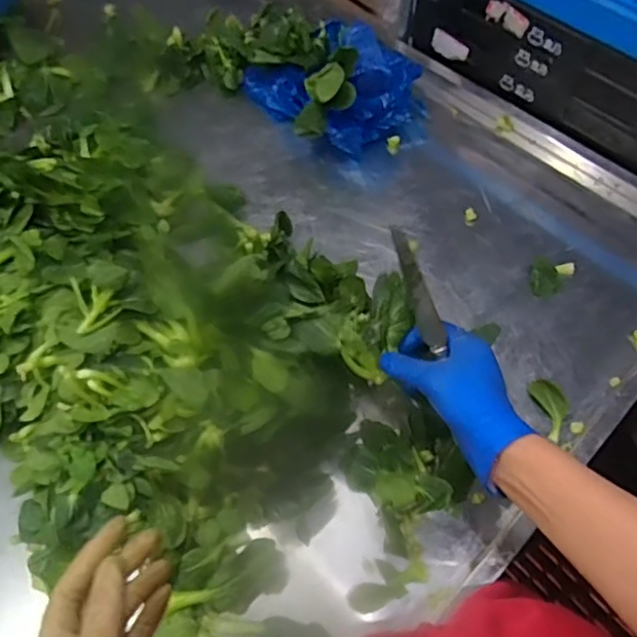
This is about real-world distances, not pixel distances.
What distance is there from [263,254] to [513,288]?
0.927 ft

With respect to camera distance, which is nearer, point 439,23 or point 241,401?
point 241,401

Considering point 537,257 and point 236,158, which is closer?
point 537,257

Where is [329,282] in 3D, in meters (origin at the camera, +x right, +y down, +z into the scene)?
(0.011, -0.039, 0.645)

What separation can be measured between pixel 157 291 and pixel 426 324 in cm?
25.6

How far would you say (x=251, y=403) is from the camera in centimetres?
54.7

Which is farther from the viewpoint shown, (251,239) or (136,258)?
(251,239)

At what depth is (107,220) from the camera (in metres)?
0.673

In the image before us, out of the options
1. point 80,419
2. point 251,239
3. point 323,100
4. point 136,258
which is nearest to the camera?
point 80,419

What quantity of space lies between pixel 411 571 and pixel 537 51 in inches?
23.40

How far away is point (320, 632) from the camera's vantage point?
52.8cm

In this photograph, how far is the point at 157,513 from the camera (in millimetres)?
542

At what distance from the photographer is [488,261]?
70.2cm

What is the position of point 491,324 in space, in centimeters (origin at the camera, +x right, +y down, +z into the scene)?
(18.9, 0.6, 66.5)

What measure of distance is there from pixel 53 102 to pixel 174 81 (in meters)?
0.164

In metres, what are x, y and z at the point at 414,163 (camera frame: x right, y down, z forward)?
(0.125, -0.201, 0.789)

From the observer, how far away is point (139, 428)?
1.814ft

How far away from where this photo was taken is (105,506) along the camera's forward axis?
0.531 m

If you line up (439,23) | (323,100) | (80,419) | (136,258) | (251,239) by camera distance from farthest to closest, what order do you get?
(439,23), (323,100), (251,239), (136,258), (80,419)

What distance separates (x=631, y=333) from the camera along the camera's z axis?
25.52 inches

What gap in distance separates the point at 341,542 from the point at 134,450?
8.17 inches

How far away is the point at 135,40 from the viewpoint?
0.822 metres

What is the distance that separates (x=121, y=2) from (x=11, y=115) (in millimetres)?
243
